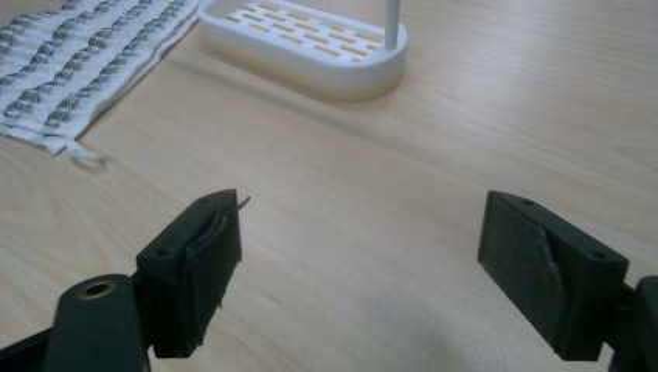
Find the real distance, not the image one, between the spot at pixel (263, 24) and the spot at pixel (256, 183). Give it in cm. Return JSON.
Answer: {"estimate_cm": 14.4}
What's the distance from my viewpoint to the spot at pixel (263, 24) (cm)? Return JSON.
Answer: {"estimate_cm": 25.5}
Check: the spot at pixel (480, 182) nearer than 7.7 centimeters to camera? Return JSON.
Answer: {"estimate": false}
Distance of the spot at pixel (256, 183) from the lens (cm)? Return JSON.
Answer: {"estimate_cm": 17.9}
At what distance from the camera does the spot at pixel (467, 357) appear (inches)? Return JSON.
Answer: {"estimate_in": 4.9}
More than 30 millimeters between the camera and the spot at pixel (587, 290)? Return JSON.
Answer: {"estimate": true}
